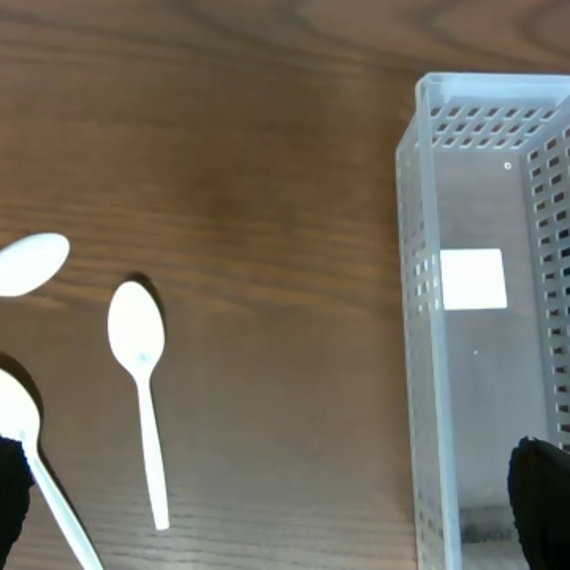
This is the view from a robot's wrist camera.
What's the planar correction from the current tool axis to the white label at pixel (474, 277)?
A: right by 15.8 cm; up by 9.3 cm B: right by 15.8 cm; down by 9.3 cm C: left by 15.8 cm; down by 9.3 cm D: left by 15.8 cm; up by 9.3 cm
B
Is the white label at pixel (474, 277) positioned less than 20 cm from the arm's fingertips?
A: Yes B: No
B
